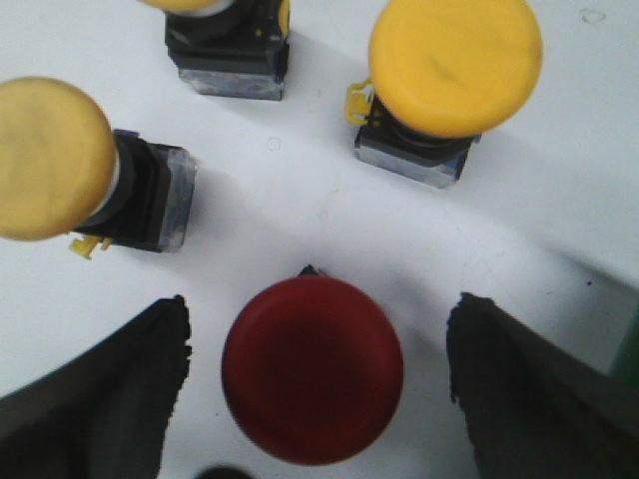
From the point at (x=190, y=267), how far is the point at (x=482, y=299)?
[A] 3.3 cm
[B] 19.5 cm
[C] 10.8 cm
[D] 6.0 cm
[C]
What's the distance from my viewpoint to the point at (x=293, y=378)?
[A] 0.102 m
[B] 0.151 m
[A]
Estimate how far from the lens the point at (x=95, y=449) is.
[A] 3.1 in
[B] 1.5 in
[A]
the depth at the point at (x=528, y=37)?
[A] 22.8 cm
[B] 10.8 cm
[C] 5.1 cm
[B]
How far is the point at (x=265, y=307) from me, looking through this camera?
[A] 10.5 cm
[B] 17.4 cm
[A]
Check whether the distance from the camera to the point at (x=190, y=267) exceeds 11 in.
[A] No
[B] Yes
[A]
